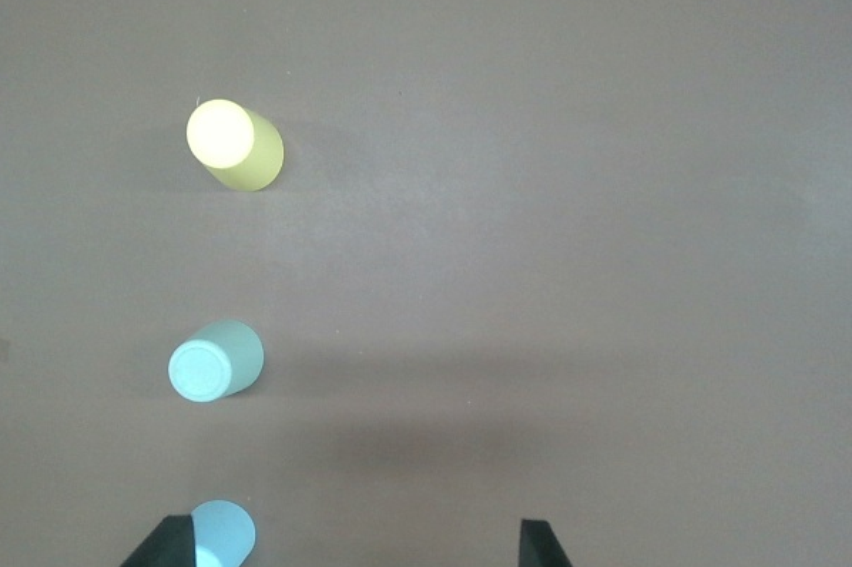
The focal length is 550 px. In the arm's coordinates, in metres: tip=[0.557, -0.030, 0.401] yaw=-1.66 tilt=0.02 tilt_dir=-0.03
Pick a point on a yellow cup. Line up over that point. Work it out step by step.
Yellow cup: pixel (232, 140)
Spot straight below the gripper: (385, 351)
Error right in the picture ≈ -0.125 m
Error up in the picture ≈ 0.192 m
Picture right, in the arm's axes = (cos(yaw), sin(yaw)) = (cos(-1.66), sin(-1.66)) = (-0.089, -0.996)
Picture up, in the arm's axes = (-sin(yaw), cos(yaw)) = (0.996, -0.089)
Move = error right × picture right + error up × picture up = -0.125 × (-0.089, -0.996) + 0.192 × (0.996, -0.089) = (0.202, 0.107) m
New position = tip + move = (0.557, -0.030) + (0.202, 0.107) = (0.759, 0.077) m
Distance to move = √(0.202² + 0.107²) = 0.229 m
Lined up to begin with (within 0.02 m)? 0.229 ≥ 0.02, so no
